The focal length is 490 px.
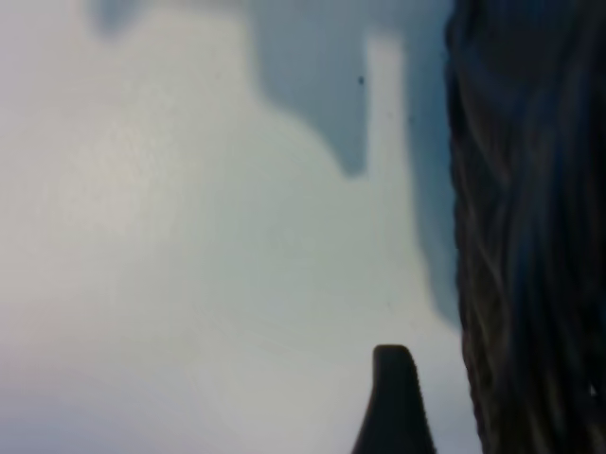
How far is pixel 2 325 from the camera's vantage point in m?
0.199
